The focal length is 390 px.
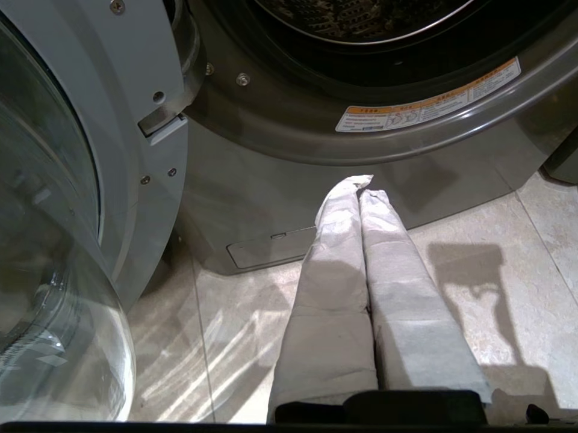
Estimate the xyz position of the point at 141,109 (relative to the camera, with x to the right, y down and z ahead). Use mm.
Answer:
(-92, -67, 255)

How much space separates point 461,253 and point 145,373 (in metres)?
0.624

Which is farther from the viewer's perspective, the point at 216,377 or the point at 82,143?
the point at 216,377

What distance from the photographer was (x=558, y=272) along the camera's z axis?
0.719 metres

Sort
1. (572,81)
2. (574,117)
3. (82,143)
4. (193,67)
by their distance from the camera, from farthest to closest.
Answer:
(574,117), (572,81), (193,67), (82,143)

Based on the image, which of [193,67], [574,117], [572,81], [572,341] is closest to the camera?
[193,67]

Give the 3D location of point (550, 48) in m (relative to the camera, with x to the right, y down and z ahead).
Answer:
(0.327, -0.211, 0.461)

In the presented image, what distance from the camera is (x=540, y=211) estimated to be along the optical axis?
0.778m

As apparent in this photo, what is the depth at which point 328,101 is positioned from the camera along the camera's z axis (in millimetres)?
449

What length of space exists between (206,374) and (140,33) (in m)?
0.590

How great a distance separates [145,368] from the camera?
0.690 m

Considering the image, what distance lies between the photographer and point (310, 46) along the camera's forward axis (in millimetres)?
461

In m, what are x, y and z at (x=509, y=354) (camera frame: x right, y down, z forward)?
(0.394, 0.247, 0.658)

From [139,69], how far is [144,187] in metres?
0.089

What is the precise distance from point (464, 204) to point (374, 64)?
1.269ft

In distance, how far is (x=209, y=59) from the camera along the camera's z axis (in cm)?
35.7

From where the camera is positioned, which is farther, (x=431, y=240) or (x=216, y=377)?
(x=431, y=240)

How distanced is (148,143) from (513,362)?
693 mm

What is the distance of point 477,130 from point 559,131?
0.218 metres

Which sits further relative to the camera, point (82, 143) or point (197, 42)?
point (197, 42)

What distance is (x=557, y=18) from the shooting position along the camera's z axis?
1.399ft

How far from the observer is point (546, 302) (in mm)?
694

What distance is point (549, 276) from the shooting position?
716 mm
